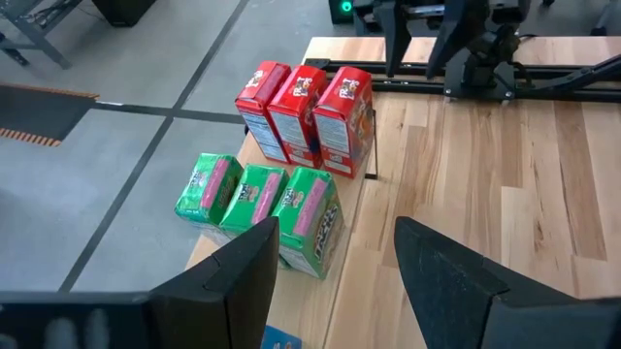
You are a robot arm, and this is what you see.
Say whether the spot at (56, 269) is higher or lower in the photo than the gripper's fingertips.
The spot at (56, 269) is lower in the photo.
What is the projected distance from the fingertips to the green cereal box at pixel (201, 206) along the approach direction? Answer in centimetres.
About 17.4 centimetres.
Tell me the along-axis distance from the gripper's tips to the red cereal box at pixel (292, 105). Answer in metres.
Still 0.253 metres.
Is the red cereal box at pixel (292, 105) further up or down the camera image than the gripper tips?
The red cereal box at pixel (292, 105) is further up in the camera image.
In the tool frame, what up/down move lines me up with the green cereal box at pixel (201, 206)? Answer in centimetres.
Go 7.3 centimetres down.
